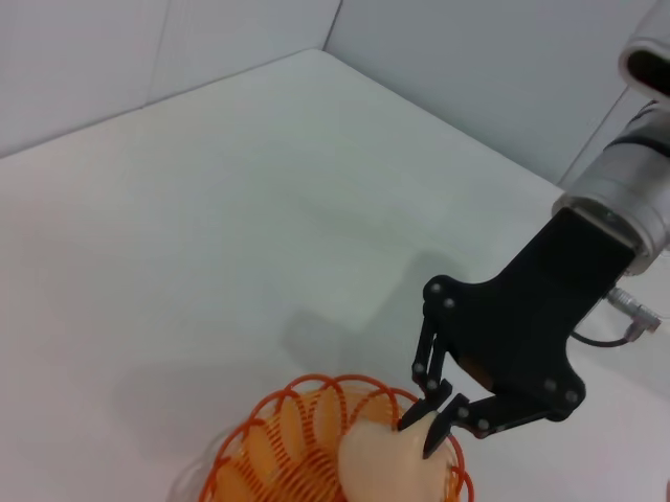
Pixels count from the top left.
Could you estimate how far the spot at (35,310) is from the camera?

0.398 meters

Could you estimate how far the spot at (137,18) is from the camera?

0.546 meters

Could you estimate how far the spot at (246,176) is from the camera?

0.600 meters

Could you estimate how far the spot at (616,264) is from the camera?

0.337 meters

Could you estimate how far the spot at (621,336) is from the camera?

0.640 meters

